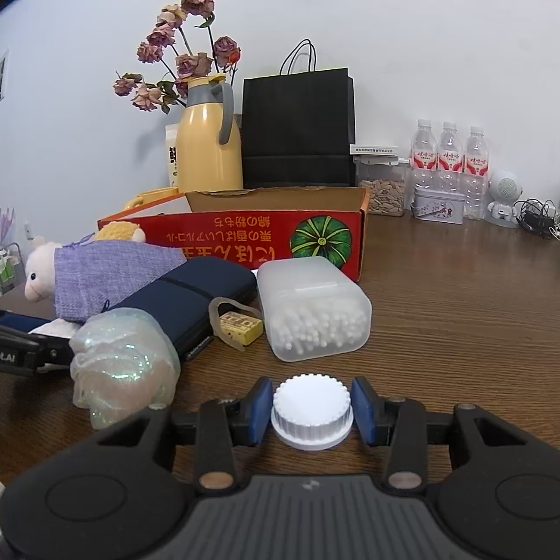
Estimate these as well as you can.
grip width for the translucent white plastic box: 6.4 cm
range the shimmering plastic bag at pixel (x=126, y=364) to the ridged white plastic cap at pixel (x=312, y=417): 8.4 cm
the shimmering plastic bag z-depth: 12.2 cm
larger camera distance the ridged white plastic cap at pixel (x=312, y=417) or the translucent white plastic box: the translucent white plastic box
